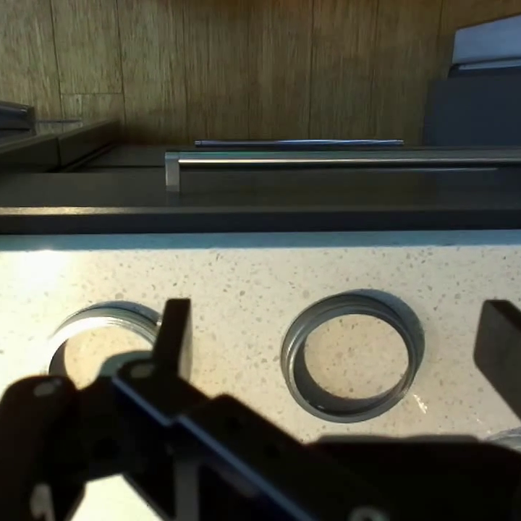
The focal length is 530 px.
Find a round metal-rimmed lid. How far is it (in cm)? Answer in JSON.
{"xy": [374, 305], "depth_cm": 34.1}
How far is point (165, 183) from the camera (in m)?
0.424
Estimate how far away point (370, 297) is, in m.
0.345
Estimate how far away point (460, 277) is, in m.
0.343
